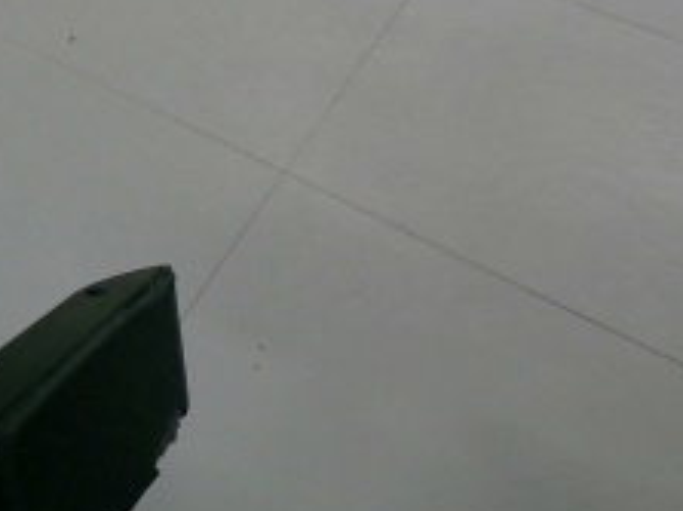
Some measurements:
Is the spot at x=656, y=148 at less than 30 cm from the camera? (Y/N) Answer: Y
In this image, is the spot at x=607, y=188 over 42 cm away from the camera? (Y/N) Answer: N
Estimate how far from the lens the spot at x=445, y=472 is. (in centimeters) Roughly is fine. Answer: Approx. 16 cm
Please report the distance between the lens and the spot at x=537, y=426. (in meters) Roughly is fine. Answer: Approx. 0.16 m
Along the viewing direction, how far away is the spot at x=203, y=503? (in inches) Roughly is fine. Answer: Approx. 7 in
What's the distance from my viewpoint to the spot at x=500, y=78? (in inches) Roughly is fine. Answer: Approx. 8 in
